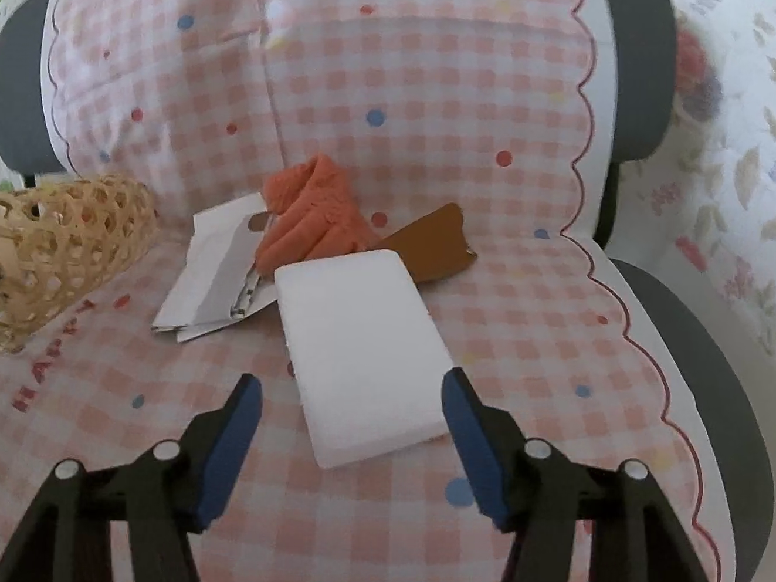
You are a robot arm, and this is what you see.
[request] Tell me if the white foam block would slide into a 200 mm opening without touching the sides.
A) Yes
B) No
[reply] A) Yes
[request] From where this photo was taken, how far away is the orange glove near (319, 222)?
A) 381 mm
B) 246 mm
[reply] B) 246 mm
